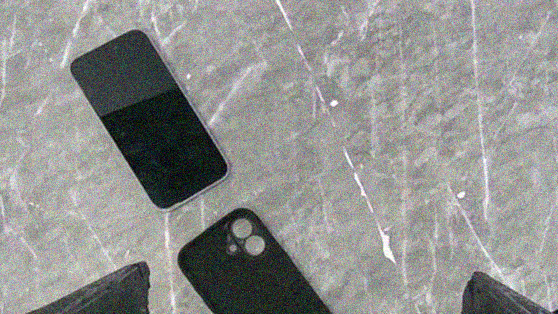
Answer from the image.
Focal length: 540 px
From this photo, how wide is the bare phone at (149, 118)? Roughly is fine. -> 7 cm
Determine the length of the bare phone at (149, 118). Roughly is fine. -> 15 cm
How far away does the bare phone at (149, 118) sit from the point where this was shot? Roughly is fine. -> 44 cm
